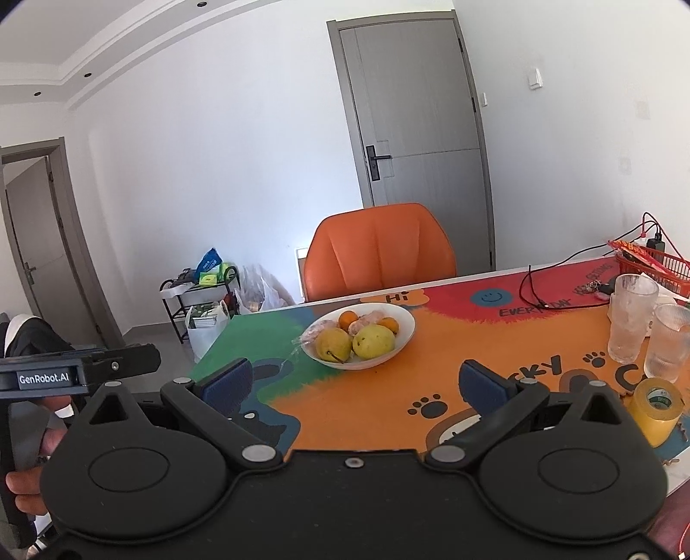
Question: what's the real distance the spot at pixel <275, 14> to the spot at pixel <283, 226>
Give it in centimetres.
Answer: That's roughly 158 centimetres.

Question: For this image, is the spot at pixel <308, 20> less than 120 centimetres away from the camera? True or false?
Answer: false

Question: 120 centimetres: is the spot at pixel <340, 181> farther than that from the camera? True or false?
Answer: true

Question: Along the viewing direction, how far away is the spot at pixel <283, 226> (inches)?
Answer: Somewhere near 85 inches.

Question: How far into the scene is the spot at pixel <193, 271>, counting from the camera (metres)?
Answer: It's 2.20 metres away.

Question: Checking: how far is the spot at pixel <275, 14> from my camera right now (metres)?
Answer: Estimated at 1.58 metres.

